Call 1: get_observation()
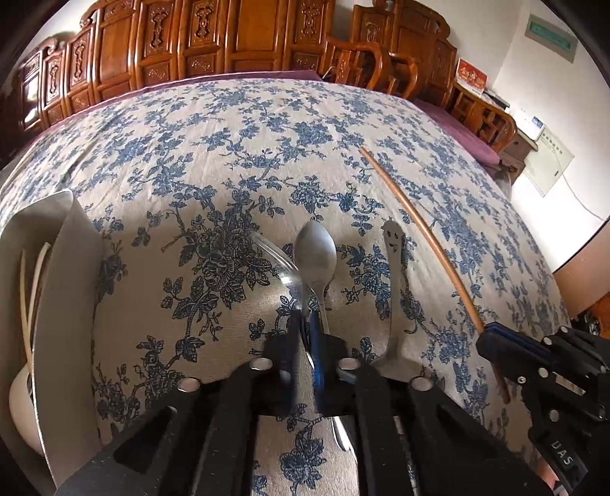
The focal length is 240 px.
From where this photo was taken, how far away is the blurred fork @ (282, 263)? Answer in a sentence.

Seen from the camera, the blurred fork @ (282, 263) lies at a depth of 0.155 m.

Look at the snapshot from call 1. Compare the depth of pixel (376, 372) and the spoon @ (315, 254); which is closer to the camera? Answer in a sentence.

Of pixel (376, 372) and the spoon @ (315, 254), the lower depth value goes to pixel (376, 372).

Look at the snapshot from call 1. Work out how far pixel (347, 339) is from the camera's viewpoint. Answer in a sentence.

As far as I can tell, pixel (347, 339) is 0.135 m from the camera.

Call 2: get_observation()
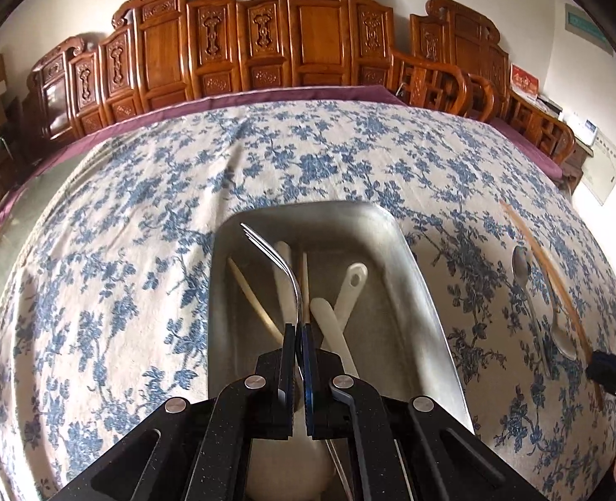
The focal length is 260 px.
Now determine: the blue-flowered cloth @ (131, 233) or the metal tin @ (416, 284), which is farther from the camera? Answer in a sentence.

Comparing how far the blue-flowered cloth @ (131, 233) and the metal tin @ (416, 284) are from the camera, the farther is the blue-flowered cloth.

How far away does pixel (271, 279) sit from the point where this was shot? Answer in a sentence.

Along the camera's viewing axis, pixel (271, 279) is 0.197 m out.

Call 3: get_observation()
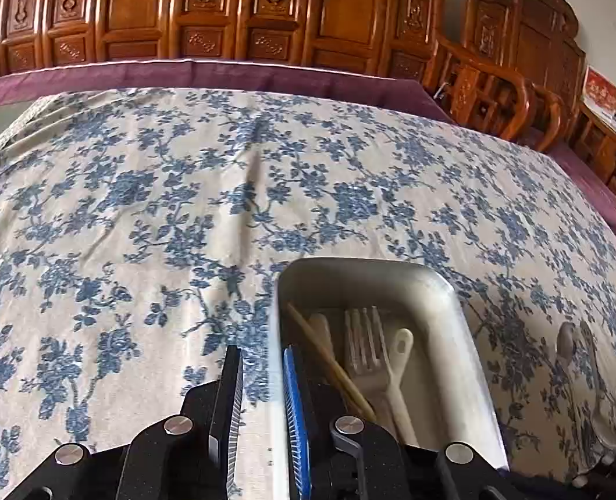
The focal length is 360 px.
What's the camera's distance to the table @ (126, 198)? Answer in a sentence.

The distance between the camera and the table @ (126, 198) comes out to 0.310 m.

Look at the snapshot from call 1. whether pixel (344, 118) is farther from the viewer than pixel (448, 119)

Nope.

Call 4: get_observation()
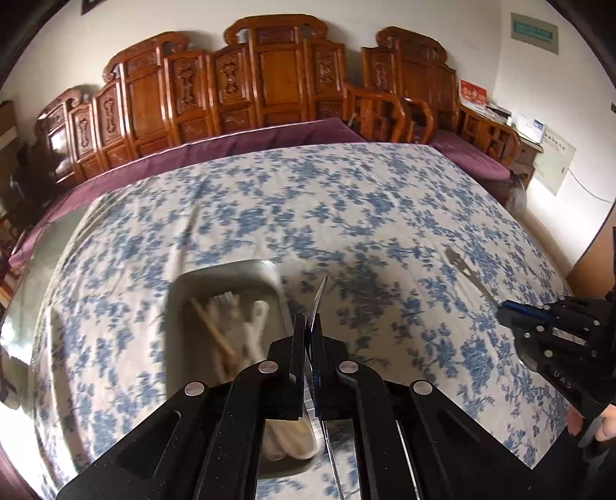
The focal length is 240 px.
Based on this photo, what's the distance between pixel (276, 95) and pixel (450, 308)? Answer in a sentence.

The estimated distance from pixel (450, 308) to pixel (276, 95) is 1.183 m.

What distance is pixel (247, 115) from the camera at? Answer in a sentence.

In camera coordinates, pixel (247, 115) has a depth of 0.994 m.

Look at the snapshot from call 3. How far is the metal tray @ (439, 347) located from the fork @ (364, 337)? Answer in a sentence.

The distance from the metal tray @ (439, 347) to the fork @ (364, 337) is 0.055 m.

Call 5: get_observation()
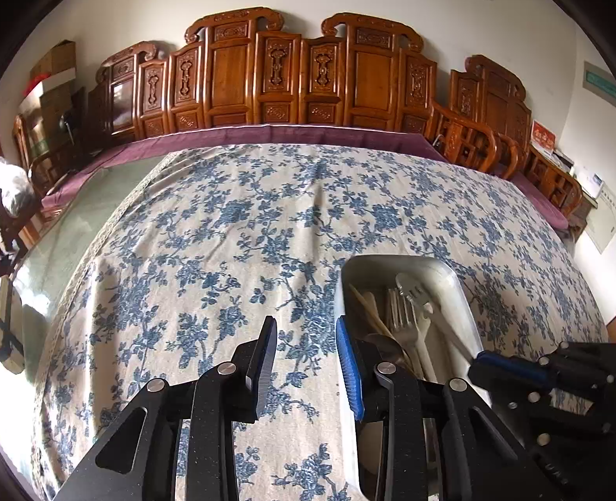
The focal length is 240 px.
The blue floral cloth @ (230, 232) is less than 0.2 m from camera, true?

Nope.

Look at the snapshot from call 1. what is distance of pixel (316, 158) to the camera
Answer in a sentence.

From where the picture was taken, pixel (316, 158) is about 0.231 m away.

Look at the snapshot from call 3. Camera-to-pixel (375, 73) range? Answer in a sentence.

Relative to the camera, pixel (375, 73) sits at a depth of 1.135 m.

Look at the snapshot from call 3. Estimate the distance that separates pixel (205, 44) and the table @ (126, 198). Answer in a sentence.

Pixel (205, 44) and the table @ (126, 198) are 0.955 m apart.

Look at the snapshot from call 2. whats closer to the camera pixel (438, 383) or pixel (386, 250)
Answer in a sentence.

The nearer to the camera, of pixel (438, 383) and pixel (386, 250), is pixel (438, 383).

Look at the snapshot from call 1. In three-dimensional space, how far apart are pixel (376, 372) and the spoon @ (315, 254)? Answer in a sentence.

The segment joining pixel (376, 372) and the spoon @ (315, 254) has a length of 0.099 m.

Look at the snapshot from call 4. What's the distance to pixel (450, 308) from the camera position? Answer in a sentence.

The distance between the lens and pixel (450, 308) is 0.267 m.

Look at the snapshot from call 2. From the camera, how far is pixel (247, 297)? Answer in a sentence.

Looking through the camera, pixel (247, 297) is about 0.183 m away.

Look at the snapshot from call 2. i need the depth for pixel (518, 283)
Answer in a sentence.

The z-distance from the camera to pixel (518, 283) is 0.203 m.

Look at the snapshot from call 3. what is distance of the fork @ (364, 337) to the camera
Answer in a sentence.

From the lens, the fork @ (364, 337) is about 0.244 m away.

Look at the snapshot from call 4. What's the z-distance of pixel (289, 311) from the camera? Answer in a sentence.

The z-distance from the camera to pixel (289, 311) is 0.269 m.

